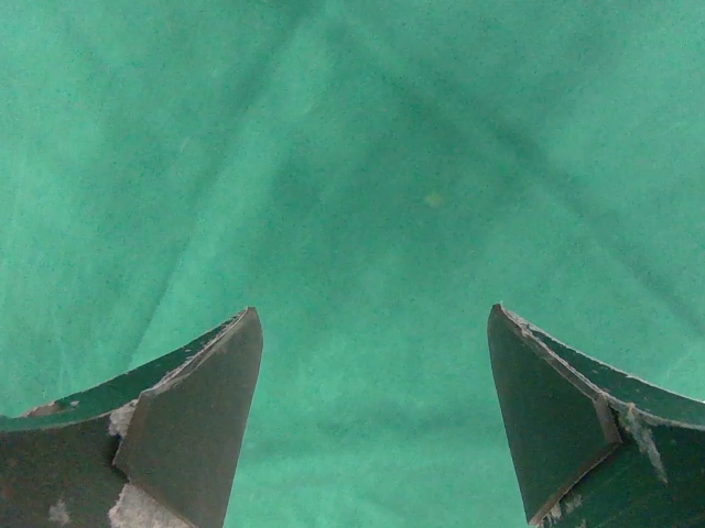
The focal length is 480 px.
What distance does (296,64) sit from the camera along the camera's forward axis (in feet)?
0.532

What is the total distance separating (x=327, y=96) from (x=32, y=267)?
117mm

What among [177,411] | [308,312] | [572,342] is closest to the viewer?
[177,411]

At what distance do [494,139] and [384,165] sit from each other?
0.047m

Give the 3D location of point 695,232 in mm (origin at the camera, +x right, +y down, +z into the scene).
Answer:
(176, -16, 233)

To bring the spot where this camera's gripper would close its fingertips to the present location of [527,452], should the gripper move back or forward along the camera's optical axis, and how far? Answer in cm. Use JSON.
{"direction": "back", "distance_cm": 4.1}

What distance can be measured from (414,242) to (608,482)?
135mm

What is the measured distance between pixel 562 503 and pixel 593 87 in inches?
6.61

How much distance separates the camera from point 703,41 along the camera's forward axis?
195mm

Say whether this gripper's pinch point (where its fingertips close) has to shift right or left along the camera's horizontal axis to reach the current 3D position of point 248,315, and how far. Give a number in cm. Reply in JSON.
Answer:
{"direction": "left", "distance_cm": 3.7}

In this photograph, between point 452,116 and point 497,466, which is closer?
point 452,116

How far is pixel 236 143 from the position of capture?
0.167 m

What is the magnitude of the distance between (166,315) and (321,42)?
11.4 cm

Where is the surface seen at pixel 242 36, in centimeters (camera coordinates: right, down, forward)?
(-3.5, -7.3, 15.6)

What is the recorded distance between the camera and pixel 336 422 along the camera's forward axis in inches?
8.73

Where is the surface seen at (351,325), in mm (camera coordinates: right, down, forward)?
(0, 26, 205)

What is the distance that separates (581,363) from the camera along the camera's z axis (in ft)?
0.311

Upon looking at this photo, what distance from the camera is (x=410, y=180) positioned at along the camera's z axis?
18.7 centimetres

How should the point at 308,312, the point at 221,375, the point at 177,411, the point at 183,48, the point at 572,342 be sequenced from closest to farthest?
the point at 177,411, the point at 221,375, the point at 183,48, the point at 308,312, the point at 572,342

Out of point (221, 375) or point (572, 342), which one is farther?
point (572, 342)

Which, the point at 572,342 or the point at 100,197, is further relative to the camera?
the point at 572,342

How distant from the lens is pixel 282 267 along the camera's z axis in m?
0.188

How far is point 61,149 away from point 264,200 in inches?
2.58

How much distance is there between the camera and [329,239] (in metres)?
0.188

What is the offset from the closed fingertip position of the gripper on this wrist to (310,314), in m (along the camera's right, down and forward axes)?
(-0.024, 0.003, 0.049)

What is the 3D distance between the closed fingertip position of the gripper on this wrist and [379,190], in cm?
5.9

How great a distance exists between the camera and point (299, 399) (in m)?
0.212
